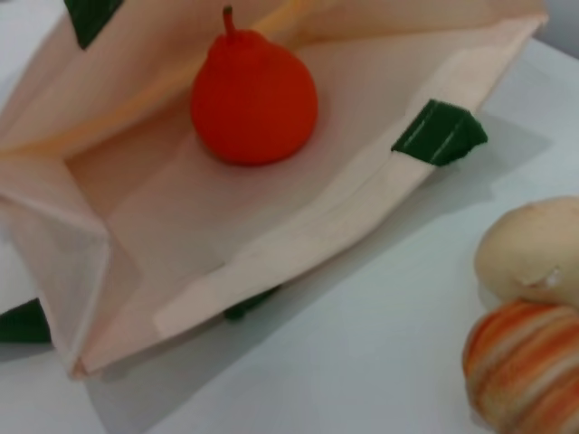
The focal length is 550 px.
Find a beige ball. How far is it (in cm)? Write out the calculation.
Pixel: (533, 252)
Endpoints: (526, 204), (526, 299)
Apparent size = 299 - 204 = 95 px
True size ≈ 4.6 cm
Depth = focal length × true size / apparent size = 550 × 4.6 / 95 = 26.6 cm
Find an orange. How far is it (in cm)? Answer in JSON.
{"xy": [253, 98], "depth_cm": 33.2}
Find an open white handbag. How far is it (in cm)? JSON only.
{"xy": [298, 217], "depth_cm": 32.0}
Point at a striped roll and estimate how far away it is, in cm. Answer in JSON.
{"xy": [526, 365], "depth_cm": 21.3}
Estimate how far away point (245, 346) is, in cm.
27.3
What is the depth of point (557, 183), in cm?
32.2
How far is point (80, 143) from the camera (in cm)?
36.7
